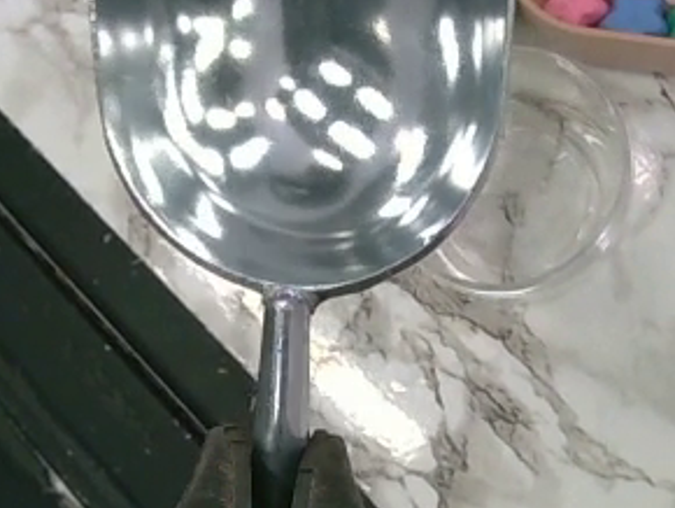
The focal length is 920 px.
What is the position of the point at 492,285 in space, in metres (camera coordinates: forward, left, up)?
(0.357, -0.060, -0.013)

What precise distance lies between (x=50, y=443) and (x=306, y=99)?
33.1 cm

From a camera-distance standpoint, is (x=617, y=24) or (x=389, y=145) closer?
(x=389, y=145)

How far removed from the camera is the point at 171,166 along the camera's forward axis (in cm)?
12.5

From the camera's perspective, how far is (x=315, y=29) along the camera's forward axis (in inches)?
5.02

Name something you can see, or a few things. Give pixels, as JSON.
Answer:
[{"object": "small clear glass dish", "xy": [538, 194]}]

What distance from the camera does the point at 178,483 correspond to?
15.44 inches

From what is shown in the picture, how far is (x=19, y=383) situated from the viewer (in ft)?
1.391

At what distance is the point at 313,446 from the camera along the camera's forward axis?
127 millimetres

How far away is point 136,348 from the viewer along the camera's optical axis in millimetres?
409

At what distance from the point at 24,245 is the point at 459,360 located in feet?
0.711

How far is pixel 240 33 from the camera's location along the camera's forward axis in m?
0.125

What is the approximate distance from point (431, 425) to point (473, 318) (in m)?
0.045

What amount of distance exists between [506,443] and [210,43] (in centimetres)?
25.9

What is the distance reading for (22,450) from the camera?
1.361 ft

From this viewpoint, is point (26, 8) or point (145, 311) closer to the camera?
point (145, 311)

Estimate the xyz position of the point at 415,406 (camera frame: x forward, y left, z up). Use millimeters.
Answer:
(361, -31, -61)

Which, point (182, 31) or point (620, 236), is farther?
point (620, 236)
